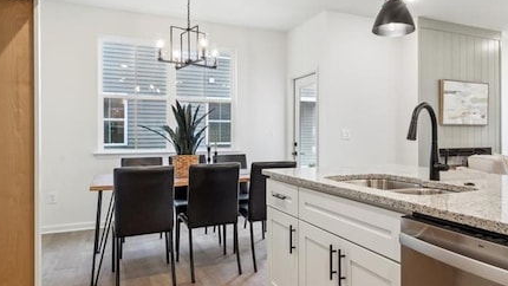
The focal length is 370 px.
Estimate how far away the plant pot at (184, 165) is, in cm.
337.1
